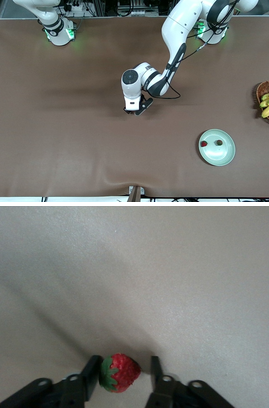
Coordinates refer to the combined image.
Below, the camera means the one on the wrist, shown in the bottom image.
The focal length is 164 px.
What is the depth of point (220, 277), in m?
0.150
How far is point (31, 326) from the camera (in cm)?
14.7
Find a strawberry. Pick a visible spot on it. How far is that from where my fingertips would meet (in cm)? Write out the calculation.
Where the fingertips would meet: at (125, 370), depth ≈ 16.4 cm
Strawberry: at (120, 372), depth ≈ 13.0 cm
Forward = object depth - fingertip depth = 13.0 - 16.4 = -3.4 cm
Right of the fingertips ≈ -0.2 cm
Down from the fingertips ≈ -1.1 cm
Total distance = √(forward² + right² + down²) = √((-3.4)² + (-0.2)² + (-1.1)²) = 3.6 cm
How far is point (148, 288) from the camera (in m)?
0.149
